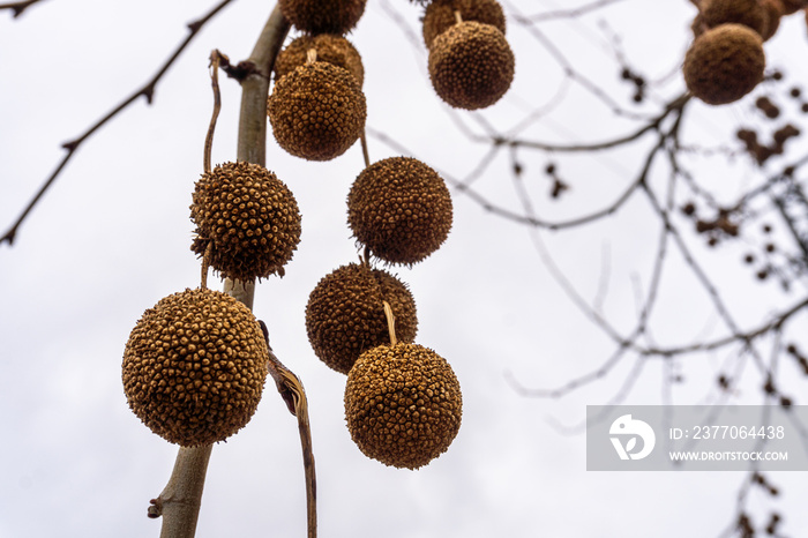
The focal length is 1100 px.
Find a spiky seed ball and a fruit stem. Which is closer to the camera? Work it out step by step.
Spiky seed ball: at (195, 367), depth ~ 20.3 cm
Fruit stem: at (216, 106), depth ~ 23.5 cm
Depths: 20.3 < 23.5
Answer: spiky seed ball
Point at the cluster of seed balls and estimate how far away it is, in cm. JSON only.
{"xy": [361, 330], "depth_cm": 24.1}
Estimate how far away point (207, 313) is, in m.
0.21
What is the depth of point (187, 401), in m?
0.20
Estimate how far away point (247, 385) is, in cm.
20.6
